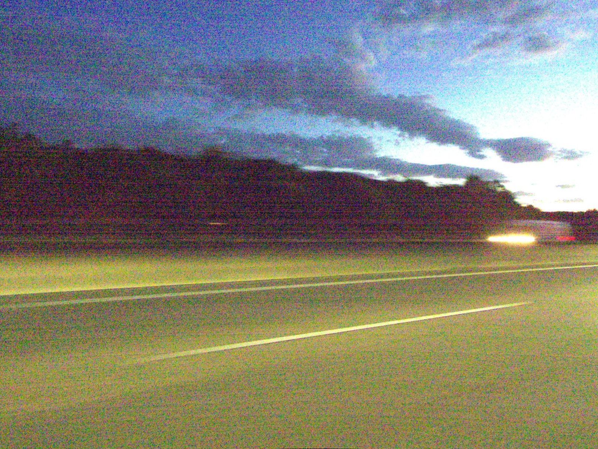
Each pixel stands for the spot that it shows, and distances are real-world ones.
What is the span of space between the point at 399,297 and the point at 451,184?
5907 cm

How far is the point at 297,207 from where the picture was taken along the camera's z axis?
1503 inches

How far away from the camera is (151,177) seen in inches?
1260

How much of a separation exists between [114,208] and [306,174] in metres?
23.0

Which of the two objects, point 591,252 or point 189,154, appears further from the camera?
point 189,154

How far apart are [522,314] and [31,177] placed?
32024 millimetres

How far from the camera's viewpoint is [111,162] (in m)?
31.8

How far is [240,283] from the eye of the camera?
906cm

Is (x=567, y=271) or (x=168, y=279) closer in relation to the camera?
(x=168, y=279)

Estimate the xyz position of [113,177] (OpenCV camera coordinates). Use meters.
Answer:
(-15.07, -3.69, 31.06)

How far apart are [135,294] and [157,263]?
1.20m

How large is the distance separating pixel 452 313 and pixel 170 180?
2970 cm

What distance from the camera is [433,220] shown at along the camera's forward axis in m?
48.3

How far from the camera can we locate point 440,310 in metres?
6.41

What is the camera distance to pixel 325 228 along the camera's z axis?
38.3 metres

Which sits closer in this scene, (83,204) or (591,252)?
(591,252)

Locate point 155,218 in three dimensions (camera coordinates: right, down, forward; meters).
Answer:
(-12.14, -0.51, 32.13)

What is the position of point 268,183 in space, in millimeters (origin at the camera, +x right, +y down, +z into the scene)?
(-2961, -3892, 37119)

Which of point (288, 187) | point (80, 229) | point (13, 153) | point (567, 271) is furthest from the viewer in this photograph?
point (288, 187)

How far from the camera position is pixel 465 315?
6017 mm

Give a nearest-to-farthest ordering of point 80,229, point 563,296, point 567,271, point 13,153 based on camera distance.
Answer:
point 563,296 → point 567,271 → point 80,229 → point 13,153

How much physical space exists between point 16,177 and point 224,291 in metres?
27.1

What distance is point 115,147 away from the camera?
106ft
